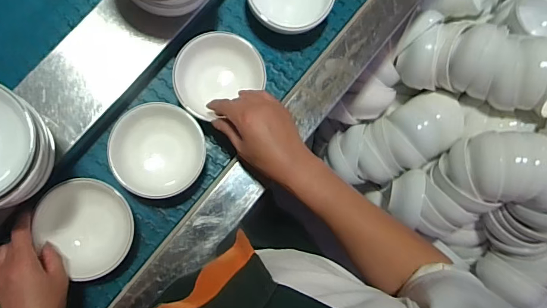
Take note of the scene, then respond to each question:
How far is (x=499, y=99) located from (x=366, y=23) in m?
0.294

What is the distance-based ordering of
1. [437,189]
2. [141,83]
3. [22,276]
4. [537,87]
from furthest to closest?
[437,189] > [537,87] > [141,83] > [22,276]

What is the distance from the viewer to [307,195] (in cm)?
42.6

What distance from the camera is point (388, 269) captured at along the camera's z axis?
1.396 ft

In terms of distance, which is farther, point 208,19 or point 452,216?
point 452,216

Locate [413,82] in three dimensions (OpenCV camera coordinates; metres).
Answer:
(0.251, -0.128, 0.755)

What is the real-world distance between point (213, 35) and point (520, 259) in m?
0.657

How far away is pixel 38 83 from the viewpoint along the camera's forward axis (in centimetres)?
45.7

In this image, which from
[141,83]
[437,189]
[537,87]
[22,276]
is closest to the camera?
[22,276]

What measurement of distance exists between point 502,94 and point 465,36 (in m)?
0.110

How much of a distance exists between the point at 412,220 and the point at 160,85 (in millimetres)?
495

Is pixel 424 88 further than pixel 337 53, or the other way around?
pixel 424 88

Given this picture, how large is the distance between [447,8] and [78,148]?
75.6cm

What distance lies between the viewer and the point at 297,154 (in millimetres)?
429

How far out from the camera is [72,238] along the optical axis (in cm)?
45.5

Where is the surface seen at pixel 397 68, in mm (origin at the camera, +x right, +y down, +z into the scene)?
(221, -154, 754)

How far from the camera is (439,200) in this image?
71.5 cm

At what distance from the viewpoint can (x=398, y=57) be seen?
74.5cm

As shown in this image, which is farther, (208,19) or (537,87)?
(537,87)

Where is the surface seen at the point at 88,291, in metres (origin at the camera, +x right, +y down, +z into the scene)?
(-0.229, 0.170, 0.473)

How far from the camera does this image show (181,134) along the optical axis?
1.652ft

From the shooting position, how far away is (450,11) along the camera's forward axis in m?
0.855

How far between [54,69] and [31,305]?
0.270m
